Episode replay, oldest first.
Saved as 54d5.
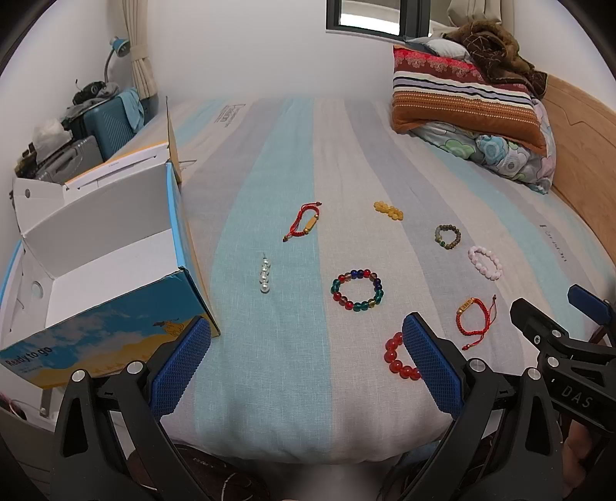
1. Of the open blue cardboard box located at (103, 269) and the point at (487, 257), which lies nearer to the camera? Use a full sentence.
When the open blue cardboard box located at (103, 269) and the point at (487, 257) are compared by distance to the camera, the closer is the open blue cardboard box located at (103, 269).
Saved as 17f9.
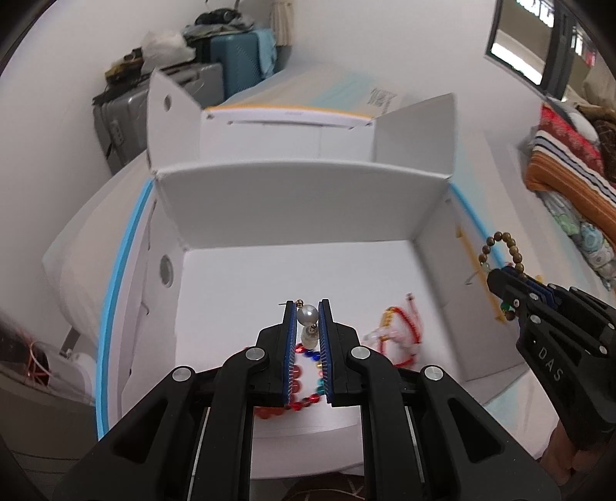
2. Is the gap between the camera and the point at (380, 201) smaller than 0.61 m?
Yep
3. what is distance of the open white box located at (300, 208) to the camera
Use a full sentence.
The open white box located at (300, 208) sits 0.255 m from the camera.
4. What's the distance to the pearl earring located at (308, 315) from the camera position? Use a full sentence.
The camera sees the pearl earring located at (308, 315) at a depth of 0.119 m.
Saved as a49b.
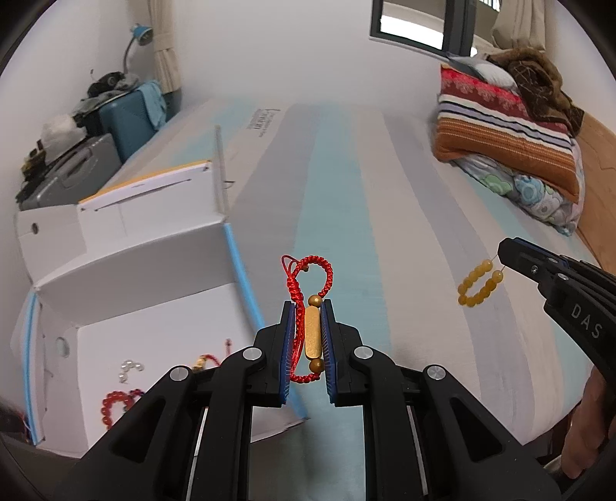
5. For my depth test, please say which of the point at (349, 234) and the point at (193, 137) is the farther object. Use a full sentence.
Looking at the point at (349, 234) and the point at (193, 137), the one further back is the point at (193, 137).
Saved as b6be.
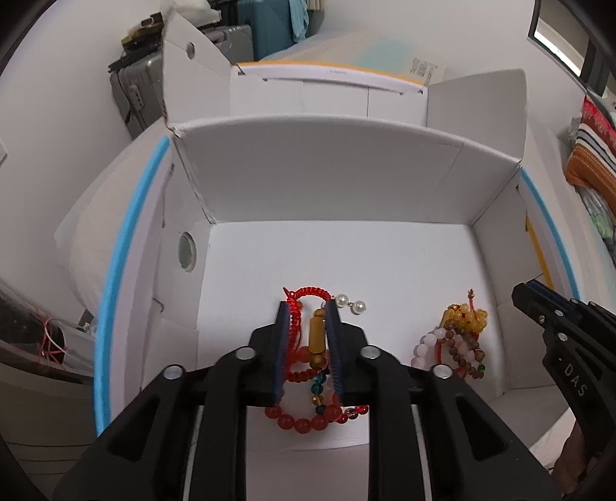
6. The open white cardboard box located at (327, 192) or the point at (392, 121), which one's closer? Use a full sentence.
Looking at the point at (392, 121) and the open white cardboard box located at (327, 192), the camera sits closer to the point at (392, 121).
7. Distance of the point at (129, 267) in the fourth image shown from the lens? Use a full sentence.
The scene depth at the point at (129, 267) in the fourth image shown is 0.098 m.
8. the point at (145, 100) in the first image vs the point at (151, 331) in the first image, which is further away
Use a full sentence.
Of the point at (145, 100) in the first image and the point at (151, 331) in the first image, the camera is farther from the point at (145, 100) in the first image.
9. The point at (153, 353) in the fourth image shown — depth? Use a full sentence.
The point at (153, 353) in the fourth image shown appears at a camera distance of 0.113 m.
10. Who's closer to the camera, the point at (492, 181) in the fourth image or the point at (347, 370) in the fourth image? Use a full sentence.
Looking at the point at (492, 181) in the fourth image and the point at (347, 370) in the fourth image, what sits nearer the lens is the point at (347, 370) in the fourth image.
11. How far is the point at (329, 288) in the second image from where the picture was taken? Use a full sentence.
Seen from the camera, the point at (329, 288) in the second image lies at a depth of 0.272 m.
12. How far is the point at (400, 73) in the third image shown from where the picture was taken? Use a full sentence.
The point at (400, 73) in the third image shown lies at roughly 0.823 m from the camera.
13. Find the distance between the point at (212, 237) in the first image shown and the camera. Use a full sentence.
The distance from the camera to the point at (212, 237) in the first image shown is 0.349 m.
